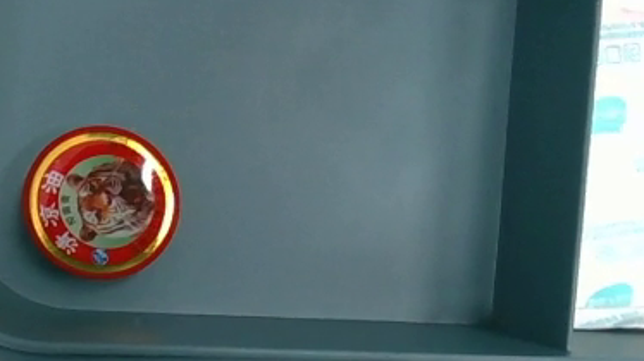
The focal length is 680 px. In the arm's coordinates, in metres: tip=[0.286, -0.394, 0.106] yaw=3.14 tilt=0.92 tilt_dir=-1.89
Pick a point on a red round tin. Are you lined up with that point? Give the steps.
Red round tin: at (102, 196)
Where the gripper would land if lowered vertically: (243, 341)
Gap right in the image ≈ -0.032 m
Gap up in the image ≈ 0.031 m
Image right, in the arm's axes = (cos(yaw), sin(yaw)) = (cos(3.14), sin(3.14)) = (-1.000, 0.002)
Image up, in the arm's axes = (-sin(yaw), cos(yaw)) = (-0.002, -1.000)
Move = gap right * image right + gap up * image up = -0.032 * (-1.000, 0.002) + 0.031 * (-0.002, -1.000) = (0.032, -0.031) m
Goal = tip + move = (0.286, -0.394) + (0.032, -0.031) = (0.318, -0.425) m
Length of the move = sqrt(0.032^2 + (-0.031)^2) = 0.045 m
Lined up (within 0.02 m)? 0.045 >= 0.02, so no
